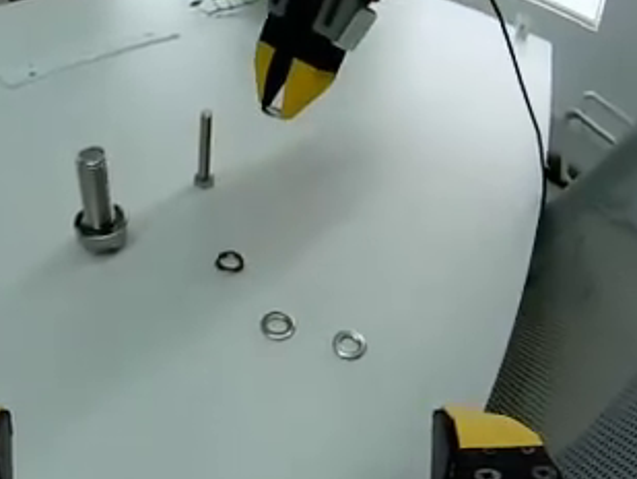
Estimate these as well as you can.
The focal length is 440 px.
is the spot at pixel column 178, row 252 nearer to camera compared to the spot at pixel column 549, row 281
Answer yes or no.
Yes
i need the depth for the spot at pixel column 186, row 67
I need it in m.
Looks like 0.520 m.
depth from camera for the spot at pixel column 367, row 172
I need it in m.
About 0.393 m.
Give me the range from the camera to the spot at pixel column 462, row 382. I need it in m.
0.239 m.
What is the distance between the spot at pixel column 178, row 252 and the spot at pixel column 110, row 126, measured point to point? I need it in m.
Around 0.186 m.
